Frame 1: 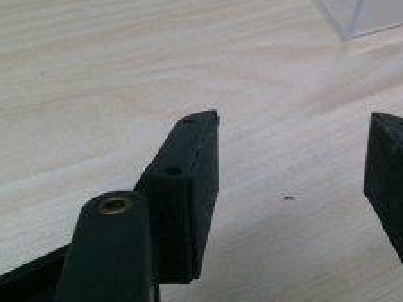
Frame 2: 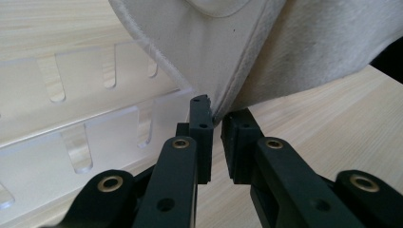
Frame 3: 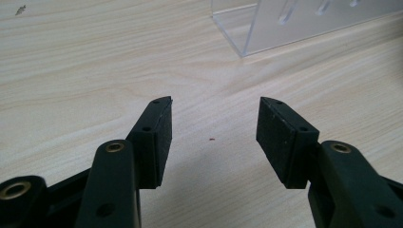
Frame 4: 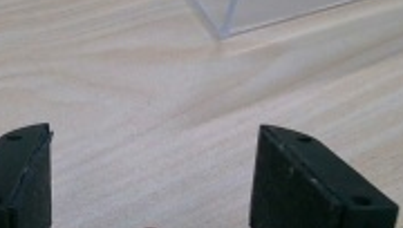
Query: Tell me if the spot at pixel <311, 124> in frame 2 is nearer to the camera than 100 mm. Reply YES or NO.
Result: NO
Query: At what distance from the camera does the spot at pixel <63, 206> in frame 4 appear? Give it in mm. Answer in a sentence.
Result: Looking through the camera, the spot at pixel <63, 206> in frame 4 is about 135 mm away.
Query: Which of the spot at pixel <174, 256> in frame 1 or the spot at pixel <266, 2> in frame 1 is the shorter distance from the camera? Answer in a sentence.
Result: Measured from the camera, the closer of the spot at pixel <174, 256> in frame 1 and the spot at pixel <266, 2> in frame 1 is the spot at pixel <174, 256> in frame 1.
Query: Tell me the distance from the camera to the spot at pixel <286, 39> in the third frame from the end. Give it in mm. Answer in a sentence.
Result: The spot at pixel <286, 39> in the third frame from the end has a depth from the camera of 75 mm.
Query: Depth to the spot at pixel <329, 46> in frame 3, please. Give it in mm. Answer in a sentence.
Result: From where the picture was taken, the spot at pixel <329, 46> in frame 3 is about 195 mm away.
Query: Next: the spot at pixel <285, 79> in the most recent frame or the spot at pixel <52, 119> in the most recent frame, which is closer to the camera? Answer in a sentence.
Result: Between the spot at pixel <285, 79> in the most recent frame and the spot at pixel <52, 119> in the most recent frame, the one closer to the camera is the spot at pixel <52, 119> in the most recent frame.
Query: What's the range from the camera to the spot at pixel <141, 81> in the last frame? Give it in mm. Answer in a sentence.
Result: The estimated depth of the spot at pixel <141, 81> in the last frame from the camera is 169 mm.
